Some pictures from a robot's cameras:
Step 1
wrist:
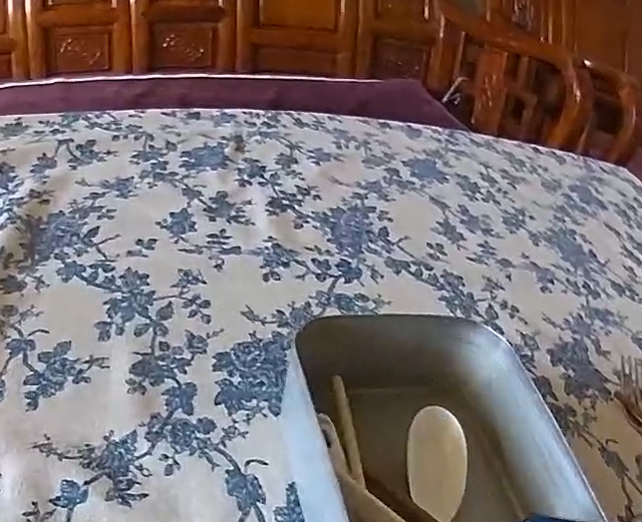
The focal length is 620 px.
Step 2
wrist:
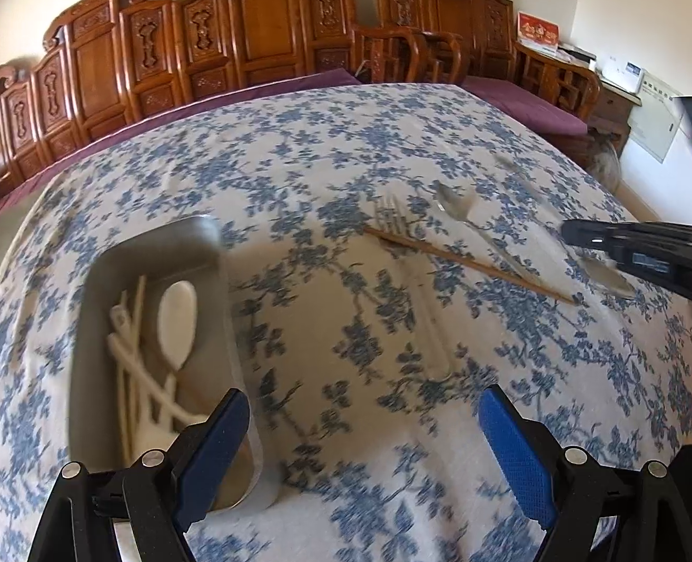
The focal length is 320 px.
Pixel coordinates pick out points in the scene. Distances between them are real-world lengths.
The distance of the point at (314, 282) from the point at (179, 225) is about 12.1 cm.
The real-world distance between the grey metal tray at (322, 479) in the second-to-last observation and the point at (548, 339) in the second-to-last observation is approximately 26.2 cm.
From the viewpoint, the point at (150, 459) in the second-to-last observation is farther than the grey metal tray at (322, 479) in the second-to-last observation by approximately 4.2 cm.
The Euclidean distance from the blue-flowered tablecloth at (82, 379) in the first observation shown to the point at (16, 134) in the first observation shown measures 41.5 cm.
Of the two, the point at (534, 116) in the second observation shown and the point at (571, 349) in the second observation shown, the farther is the point at (534, 116) in the second observation shown.
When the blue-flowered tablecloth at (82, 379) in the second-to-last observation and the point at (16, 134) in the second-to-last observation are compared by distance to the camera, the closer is the blue-flowered tablecloth at (82, 379) in the second-to-last observation.
